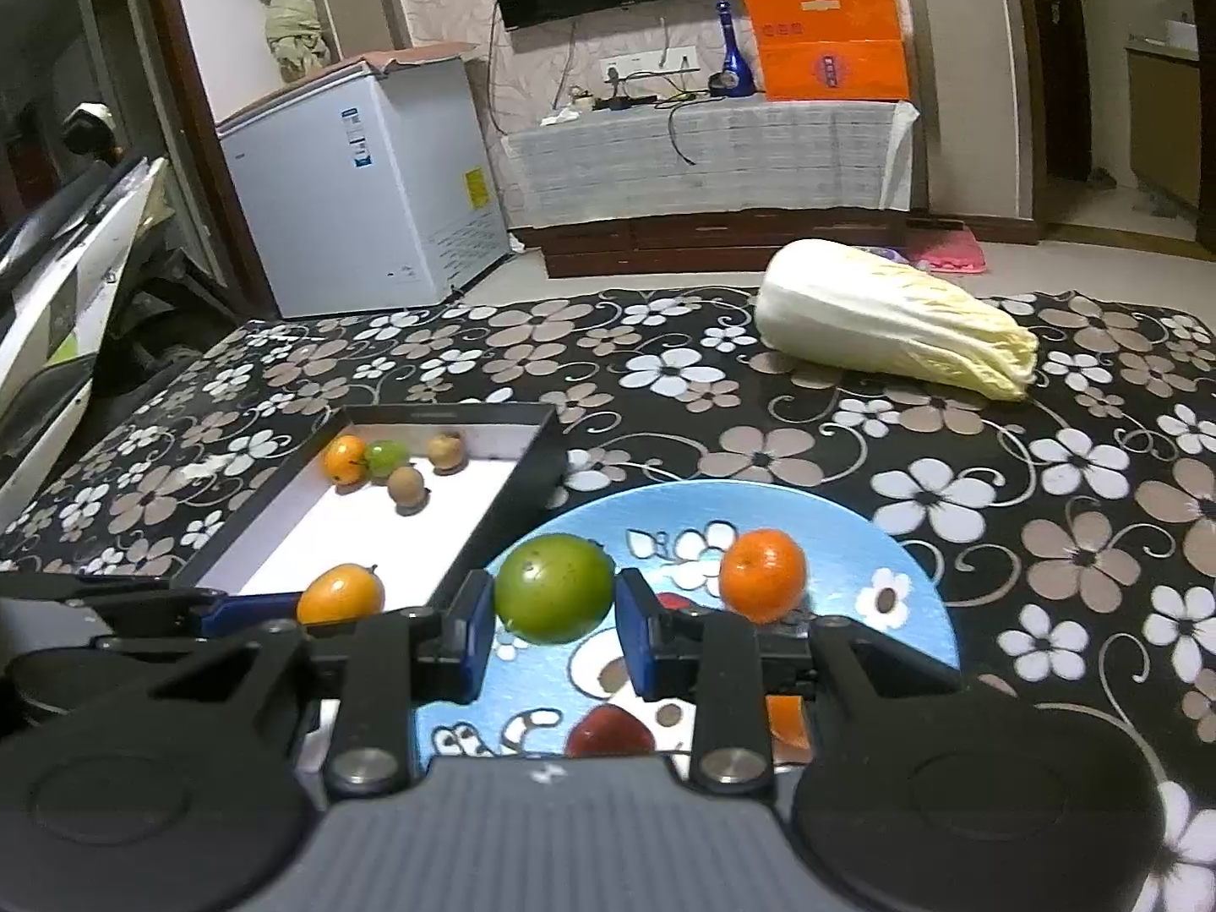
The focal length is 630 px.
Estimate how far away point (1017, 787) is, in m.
0.042
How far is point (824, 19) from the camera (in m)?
1.252
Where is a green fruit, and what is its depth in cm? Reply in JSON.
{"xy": [557, 585], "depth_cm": 13.9}
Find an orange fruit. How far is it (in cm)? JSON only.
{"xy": [763, 570], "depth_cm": 23.9}
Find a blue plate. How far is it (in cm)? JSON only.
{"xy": [669, 532], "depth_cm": 29.9}
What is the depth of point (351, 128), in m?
1.750
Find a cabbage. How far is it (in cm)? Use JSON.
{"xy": [843, 307], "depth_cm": 37.4}
